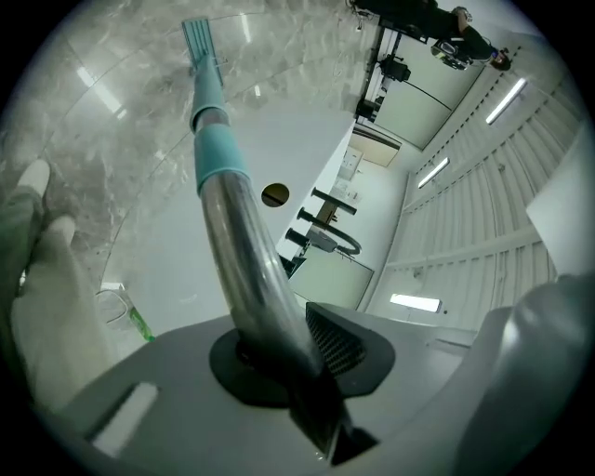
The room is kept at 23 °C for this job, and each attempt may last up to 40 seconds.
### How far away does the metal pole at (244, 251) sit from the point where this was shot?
0.08 metres.

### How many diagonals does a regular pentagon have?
A regular pentagon has five diagonals.

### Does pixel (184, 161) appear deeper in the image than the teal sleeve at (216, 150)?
Yes.

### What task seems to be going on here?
A long-handled tool with a teal head seems to be being held or handled with the gripper.

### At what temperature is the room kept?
The room is kept at 23 °C.

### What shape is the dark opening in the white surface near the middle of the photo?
Round

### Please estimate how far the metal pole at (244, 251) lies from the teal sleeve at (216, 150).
0.09 metres.

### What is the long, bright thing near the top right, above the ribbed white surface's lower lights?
It is a lit strip light on the ceiling.

